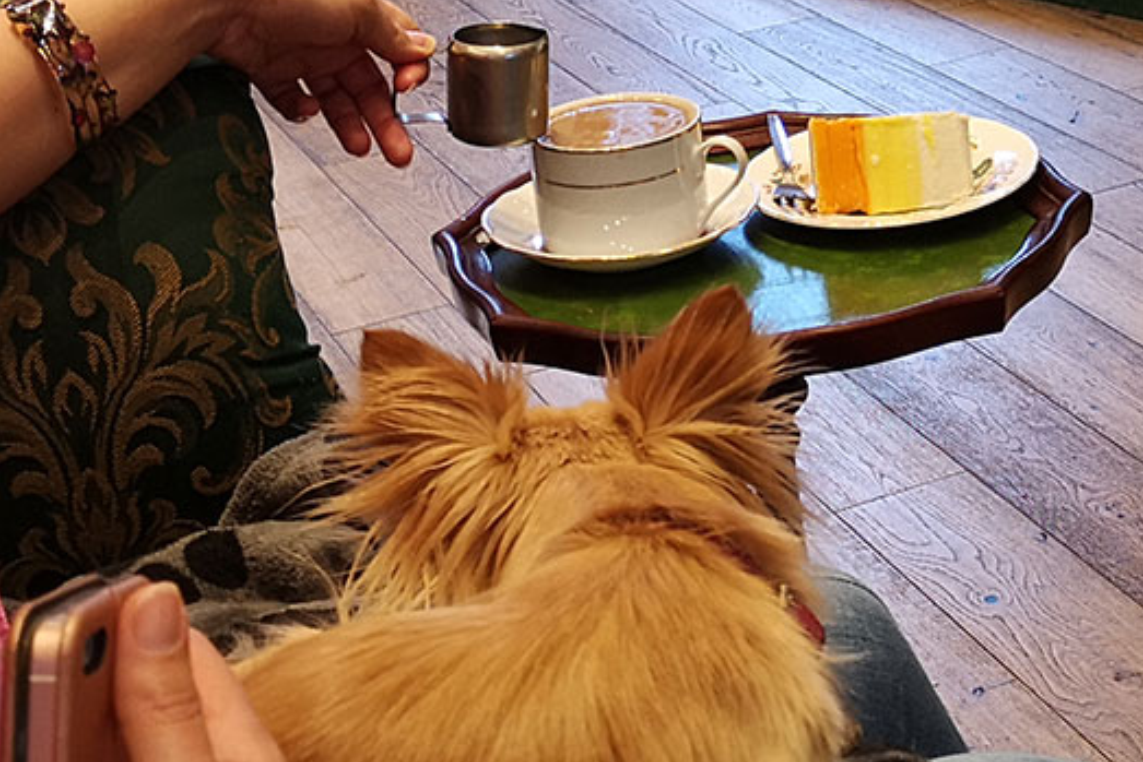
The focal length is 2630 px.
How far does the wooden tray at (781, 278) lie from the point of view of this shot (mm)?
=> 1544 millimeters
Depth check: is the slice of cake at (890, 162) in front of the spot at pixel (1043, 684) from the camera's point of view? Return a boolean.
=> true
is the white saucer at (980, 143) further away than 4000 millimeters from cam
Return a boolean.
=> false
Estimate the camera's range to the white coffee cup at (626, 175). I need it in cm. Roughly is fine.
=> 151 centimeters
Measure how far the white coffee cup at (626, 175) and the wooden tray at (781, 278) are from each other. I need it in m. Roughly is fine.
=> 0.11 meters
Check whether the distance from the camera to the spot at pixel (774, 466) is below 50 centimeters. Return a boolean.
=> false
